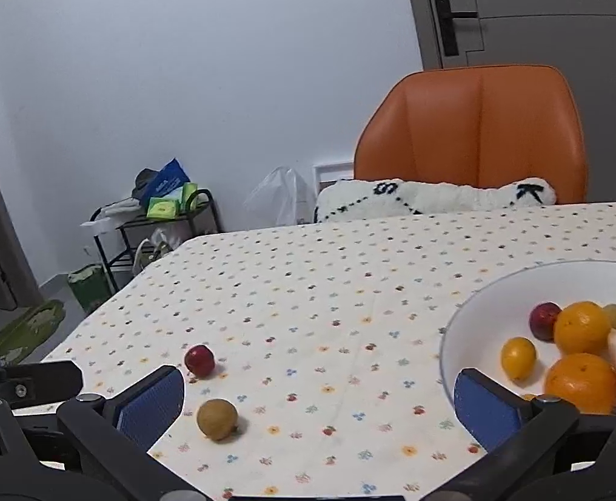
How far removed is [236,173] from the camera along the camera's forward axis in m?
1.955

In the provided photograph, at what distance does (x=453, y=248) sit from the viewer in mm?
450

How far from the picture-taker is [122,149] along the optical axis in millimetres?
2073

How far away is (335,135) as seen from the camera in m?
1.760

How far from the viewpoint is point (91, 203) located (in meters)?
2.277

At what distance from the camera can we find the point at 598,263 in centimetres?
28.5

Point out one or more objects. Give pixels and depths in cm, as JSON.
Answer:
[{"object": "small red fruit", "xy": [199, 361], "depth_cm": 33.2}, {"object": "brown round fruit", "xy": [217, 419], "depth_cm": 26.5}]

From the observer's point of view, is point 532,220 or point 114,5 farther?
point 114,5

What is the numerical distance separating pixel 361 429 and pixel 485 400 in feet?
0.549

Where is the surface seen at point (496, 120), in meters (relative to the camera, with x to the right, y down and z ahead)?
(0.347, -0.242, 0.763)

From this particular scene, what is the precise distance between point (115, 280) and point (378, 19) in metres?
1.781

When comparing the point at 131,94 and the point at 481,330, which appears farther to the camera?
the point at 131,94

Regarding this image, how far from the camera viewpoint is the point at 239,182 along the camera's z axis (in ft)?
6.469

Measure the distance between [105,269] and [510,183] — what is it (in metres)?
1.947

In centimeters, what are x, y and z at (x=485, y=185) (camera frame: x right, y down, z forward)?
(33.6, -12.5, 81.0)

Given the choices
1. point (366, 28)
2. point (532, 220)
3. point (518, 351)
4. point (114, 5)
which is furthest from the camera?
point (114, 5)

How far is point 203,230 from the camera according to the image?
6.507 feet

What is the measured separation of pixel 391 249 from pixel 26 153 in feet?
8.448
